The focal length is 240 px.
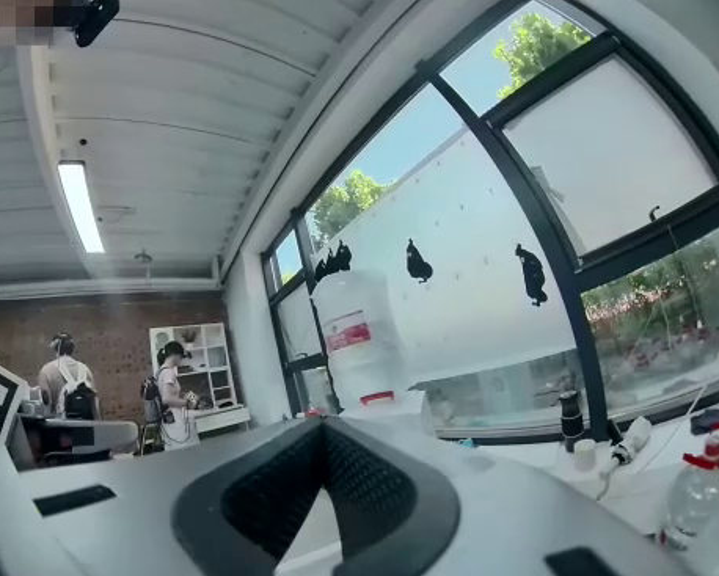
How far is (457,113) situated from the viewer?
113.3cm

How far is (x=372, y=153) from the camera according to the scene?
1709 mm

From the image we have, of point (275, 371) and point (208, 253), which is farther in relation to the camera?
point (208, 253)

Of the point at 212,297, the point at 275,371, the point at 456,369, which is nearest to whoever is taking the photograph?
the point at 456,369

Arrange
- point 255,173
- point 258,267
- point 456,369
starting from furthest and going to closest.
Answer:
1. point 258,267
2. point 255,173
3. point 456,369

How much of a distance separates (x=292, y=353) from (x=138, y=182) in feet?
7.998

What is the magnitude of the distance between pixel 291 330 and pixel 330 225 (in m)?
1.259

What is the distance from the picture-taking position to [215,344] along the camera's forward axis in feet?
9.951

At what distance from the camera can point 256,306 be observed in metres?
2.780

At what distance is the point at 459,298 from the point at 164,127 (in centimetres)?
245.0

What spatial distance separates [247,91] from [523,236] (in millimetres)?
2022

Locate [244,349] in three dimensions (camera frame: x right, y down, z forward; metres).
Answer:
(-1.583, 0.844, 2.938)

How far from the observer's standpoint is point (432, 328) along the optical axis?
138.6 centimetres

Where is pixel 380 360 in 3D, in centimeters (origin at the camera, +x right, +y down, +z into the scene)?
(7.0, 22.6, 72.4)

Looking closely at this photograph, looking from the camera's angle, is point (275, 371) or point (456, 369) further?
point (275, 371)

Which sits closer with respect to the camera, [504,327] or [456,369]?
[504,327]

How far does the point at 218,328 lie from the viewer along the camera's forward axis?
10.323ft

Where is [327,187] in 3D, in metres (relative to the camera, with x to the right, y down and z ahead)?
(-0.281, -0.937, 2.105)

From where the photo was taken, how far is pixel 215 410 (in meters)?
2.471

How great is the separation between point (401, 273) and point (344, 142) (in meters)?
1.184

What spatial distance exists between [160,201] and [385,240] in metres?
2.356

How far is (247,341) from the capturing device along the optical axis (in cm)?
285.0

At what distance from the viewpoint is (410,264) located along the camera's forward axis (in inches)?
58.96
